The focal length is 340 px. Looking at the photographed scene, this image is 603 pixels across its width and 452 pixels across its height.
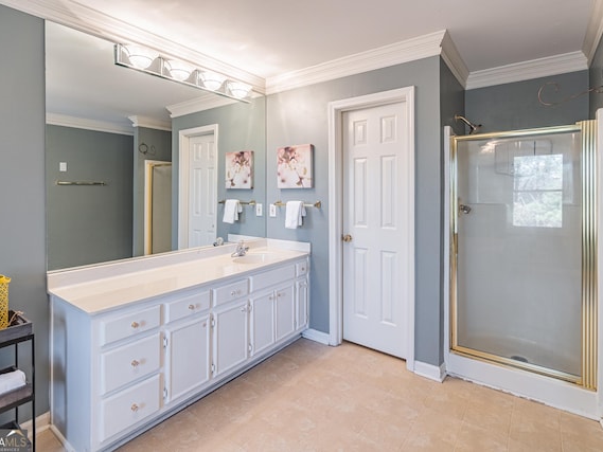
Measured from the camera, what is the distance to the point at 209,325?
7.04 feet

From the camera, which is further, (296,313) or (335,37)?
(296,313)

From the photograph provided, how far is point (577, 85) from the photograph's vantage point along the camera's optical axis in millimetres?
2756

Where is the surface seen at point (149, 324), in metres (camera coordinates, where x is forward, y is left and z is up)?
(1.81, 0.81, -0.52)

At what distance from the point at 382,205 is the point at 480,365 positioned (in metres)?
1.37

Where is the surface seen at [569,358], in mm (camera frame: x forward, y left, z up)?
(2345, -1825, -902)

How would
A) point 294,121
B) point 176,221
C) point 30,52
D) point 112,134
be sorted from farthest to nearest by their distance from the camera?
point 294,121
point 176,221
point 112,134
point 30,52

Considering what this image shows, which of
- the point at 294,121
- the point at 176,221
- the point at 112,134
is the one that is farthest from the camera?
the point at 294,121

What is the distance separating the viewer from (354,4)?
2.00 metres

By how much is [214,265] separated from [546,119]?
300 cm

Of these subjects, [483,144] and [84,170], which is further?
[483,144]

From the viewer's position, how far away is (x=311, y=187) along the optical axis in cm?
305

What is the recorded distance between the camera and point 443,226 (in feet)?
8.27

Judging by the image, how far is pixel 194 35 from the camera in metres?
2.35

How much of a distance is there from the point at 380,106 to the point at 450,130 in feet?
1.92

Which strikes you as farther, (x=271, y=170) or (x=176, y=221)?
(x=271, y=170)

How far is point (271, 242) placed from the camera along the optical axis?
10.9ft

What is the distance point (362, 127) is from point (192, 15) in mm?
1502

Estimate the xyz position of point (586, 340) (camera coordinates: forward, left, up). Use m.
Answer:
(2.15, -1.78, -0.71)

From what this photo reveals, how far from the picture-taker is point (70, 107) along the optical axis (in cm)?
200

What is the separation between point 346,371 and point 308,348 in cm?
46

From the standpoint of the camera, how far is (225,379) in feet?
7.89

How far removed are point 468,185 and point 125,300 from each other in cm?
251
